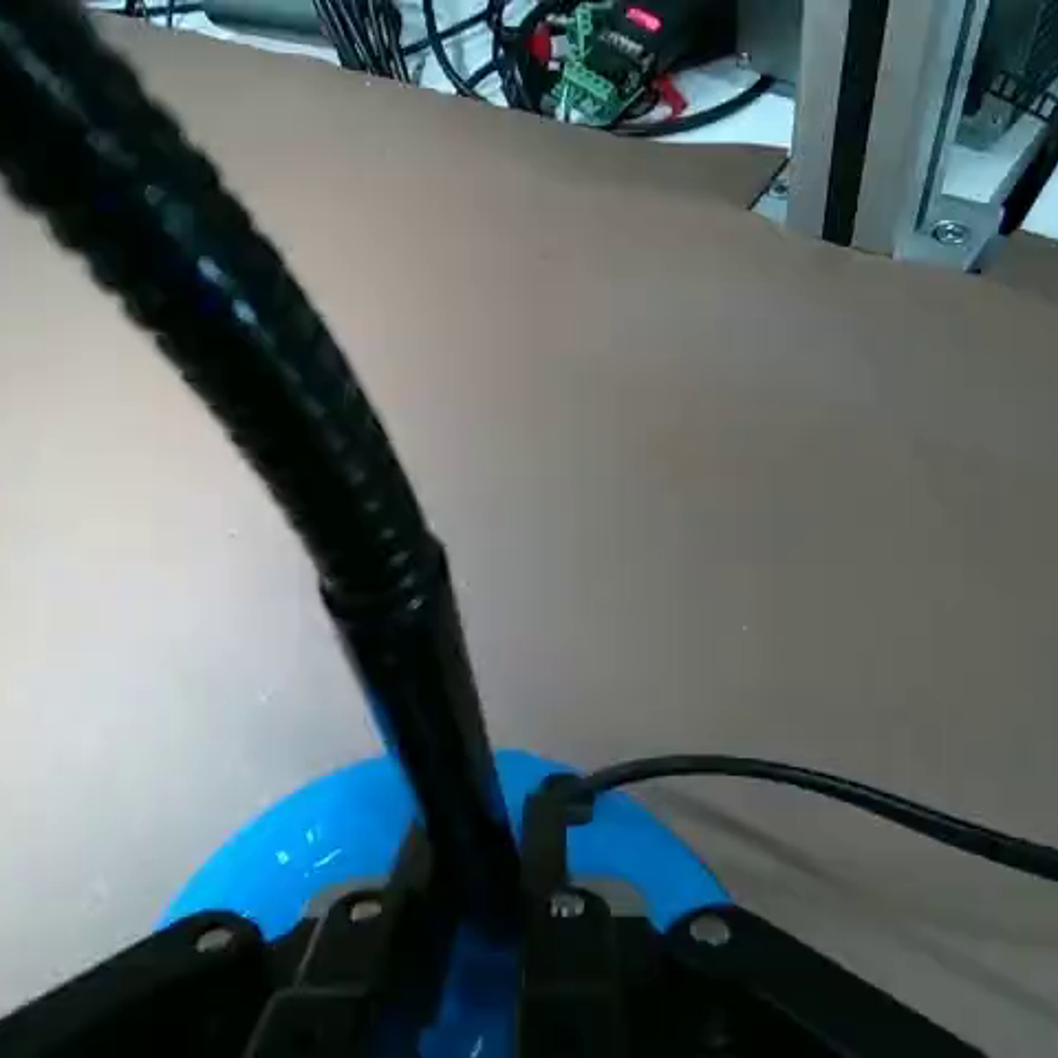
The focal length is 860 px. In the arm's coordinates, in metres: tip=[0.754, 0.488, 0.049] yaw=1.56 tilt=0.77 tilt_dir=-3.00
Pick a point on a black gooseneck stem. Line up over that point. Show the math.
Black gooseneck stem: pixel (386, 574)
Where the gripper would land: (496, 831)
Offset right in the picture ~ 0.010 m (measured in the arm's xy plane; from this camera angle, the point appears left of the landing spot)
Offset up in the picture ~ -0.008 m (measured in the arm's xy plane; from this camera angle, the point appears above the landing spot)
Picture right, in the arm's axes = (cos(yaw), sin(yaw)) = (cos(1.56), sin(1.56)) = (0.011, 1.000)
Picture up, in the arm's axes = (-sin(yaw), cos(yaw)) = (-1.000, 0.011)
Move = offset right * picture right + offset up * picture up = 0.010 * (0.011, 1.000) + (-0.008) * (-1.000, 0.011) = (0.008, 0.010) m
New position = tip + move = (0.754, 0.488) + (0.008, 0.010) = (0.762, 0.498) m
Distance to move = sqrt(0.008**2 + 0.010**2) = 0.013 m
Lined up already (within 0.02 m)? 0.013 < 0.02, so yes
